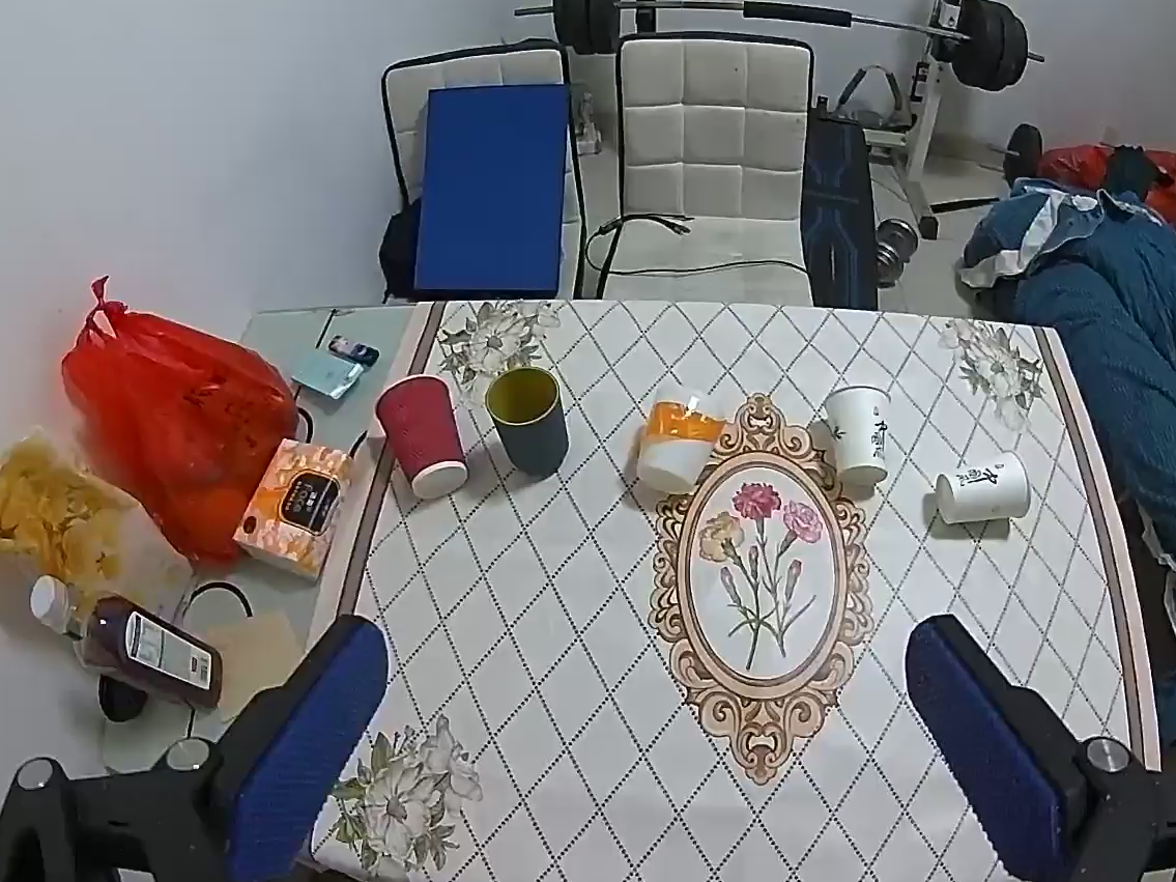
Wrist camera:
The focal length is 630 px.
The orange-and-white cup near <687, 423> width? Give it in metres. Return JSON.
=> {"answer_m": 0.071}
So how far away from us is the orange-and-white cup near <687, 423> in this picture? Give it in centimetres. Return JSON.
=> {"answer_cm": 62.8}
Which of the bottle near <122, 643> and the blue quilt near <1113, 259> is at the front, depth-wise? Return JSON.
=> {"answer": "bottle"}
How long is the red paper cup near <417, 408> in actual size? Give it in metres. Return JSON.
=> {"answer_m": 0.133}
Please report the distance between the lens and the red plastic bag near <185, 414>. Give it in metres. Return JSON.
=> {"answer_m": 0.556}
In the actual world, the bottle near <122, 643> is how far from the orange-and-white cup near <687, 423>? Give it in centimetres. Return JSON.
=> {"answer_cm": 59.2}
